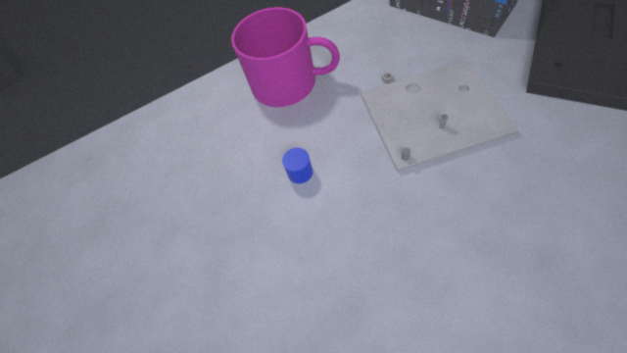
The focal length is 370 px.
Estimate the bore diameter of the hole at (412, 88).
1.8 centimeters.
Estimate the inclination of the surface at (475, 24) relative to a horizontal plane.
90 deg.
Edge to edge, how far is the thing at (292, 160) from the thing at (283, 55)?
8.9 centimeters.
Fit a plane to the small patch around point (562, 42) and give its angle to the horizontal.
0 deg.
